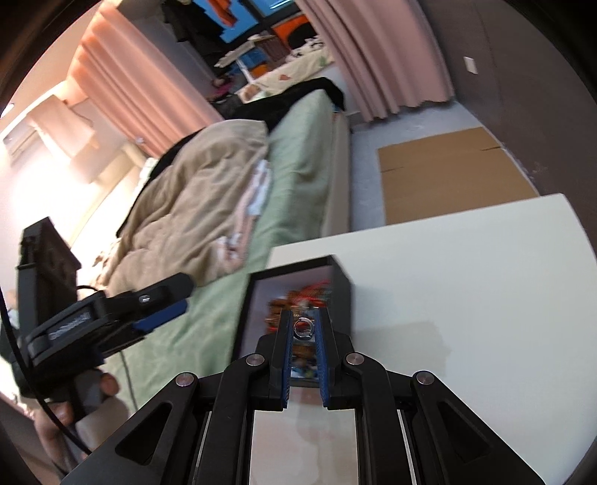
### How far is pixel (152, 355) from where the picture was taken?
About 376 mm

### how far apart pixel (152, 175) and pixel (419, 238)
About 914 mm

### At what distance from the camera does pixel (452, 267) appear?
About 195 mm

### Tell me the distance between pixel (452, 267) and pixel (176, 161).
About 767 mm

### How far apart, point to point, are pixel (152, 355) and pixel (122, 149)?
About 2340 mm

